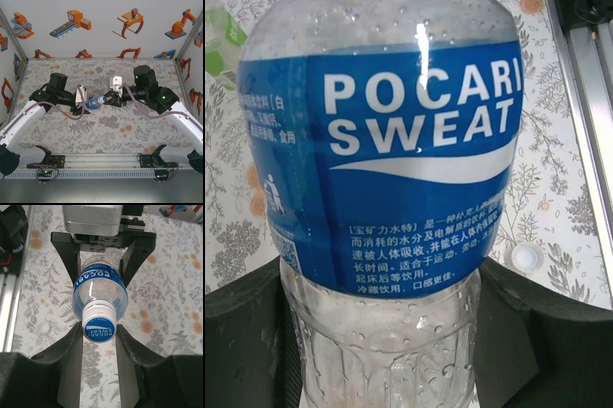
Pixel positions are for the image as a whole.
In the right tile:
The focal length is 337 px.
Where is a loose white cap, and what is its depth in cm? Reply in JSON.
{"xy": [526, 256], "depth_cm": 33.9}
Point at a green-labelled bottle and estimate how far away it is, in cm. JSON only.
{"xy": [207, 35], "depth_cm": 35.4}
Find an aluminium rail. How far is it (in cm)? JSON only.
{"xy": [602, 151], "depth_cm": 35.3}
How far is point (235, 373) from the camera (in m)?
0.072
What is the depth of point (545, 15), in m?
0.400
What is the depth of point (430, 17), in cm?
6.0
